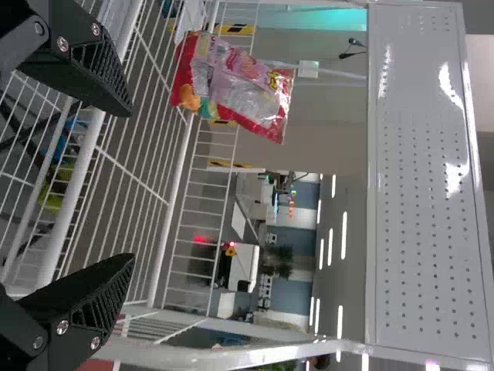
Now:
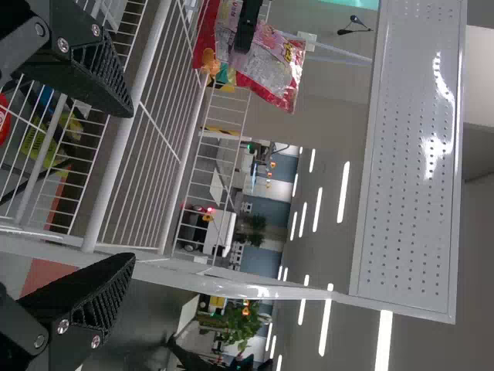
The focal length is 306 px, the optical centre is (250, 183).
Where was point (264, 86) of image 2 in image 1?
[248, 117]
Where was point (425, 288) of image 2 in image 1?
[458, 330]
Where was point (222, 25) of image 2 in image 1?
[200, 60]
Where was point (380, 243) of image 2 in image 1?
[396, 278]
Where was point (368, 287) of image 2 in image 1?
[388, 334]
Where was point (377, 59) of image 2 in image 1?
[372, 79]
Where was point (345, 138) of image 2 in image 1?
[360, 160]
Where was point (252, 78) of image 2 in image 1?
[234, 110]
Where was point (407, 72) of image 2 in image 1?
[406, 86]
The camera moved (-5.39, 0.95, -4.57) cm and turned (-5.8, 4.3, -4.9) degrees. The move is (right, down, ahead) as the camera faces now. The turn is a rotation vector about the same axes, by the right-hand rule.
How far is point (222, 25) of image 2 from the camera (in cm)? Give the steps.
Match in image 1: (200, 60)
Lens distortion: small
Corrected for the turn = (200, 60) rotated by (5.8, -4.3, 4.9) degrees = (186, 15)
Shift in x = 186 − 222 = -36 px
Pixels from centre = 186 − 250 = -64 px
Depth = (focal length × move right − pixels from centre × move ahead) / shift = (306 × (-5.39) − (-64) × (-4.57)) / (-36) = (-1649.34 − 292.48) / (-36) = -1941.82 / (-36) = 53.9 cm
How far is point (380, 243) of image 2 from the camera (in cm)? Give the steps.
Match in image 1: (396, 278)
Lens distortion: small
Corrected for the turn = (396, 278) rotated by (5.8, -4.3, 4.9) degrees = (359, 253)
Shift in x = 359 − 380 = -21 px
Pixels from centre = 359 − 250 = 109 px
Depth = (focal length × move right − pixels from centre × move ahead) / shift = (306 × (-5.39) − 109 × (-4.57)) / (-21) = (-1649.34 − (-498.13)) / (-21) = -1151.21 / (-21) = 54.8 cm
